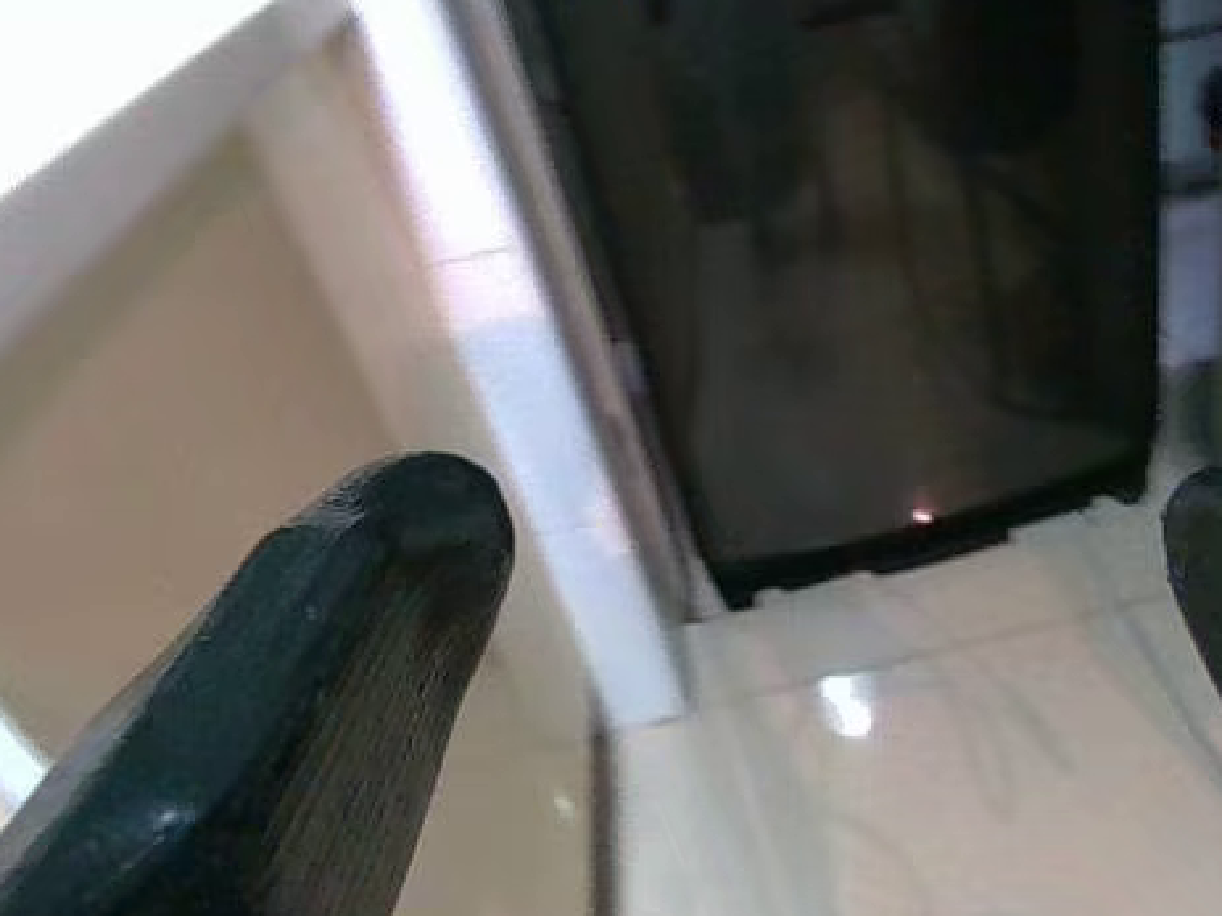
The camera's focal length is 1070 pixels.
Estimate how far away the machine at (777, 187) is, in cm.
105.7
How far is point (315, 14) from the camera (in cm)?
67.6
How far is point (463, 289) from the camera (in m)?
0.838
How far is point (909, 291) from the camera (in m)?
1.086
